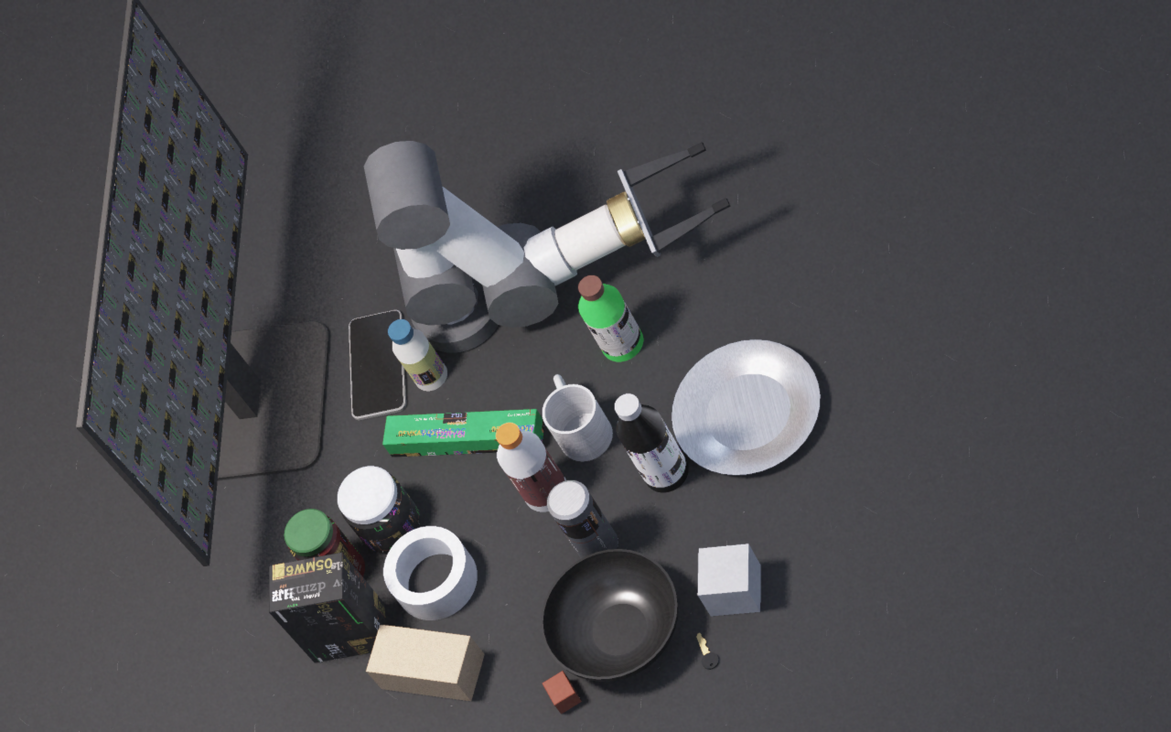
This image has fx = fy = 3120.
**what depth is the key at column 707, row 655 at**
It's about 3.74 m away.

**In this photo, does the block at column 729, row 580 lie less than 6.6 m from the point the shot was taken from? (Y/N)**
Y

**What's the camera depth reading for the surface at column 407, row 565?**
Looks like 3.90 m.

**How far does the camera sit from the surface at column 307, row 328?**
It's 4.13 m away.

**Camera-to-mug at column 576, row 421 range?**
It's roughly 3.95 m from the lens.

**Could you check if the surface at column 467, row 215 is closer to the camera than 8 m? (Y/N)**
Y

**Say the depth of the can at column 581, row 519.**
Roughly 3.74 m from the viewpoint.

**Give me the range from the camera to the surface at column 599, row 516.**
3.78 m or so.

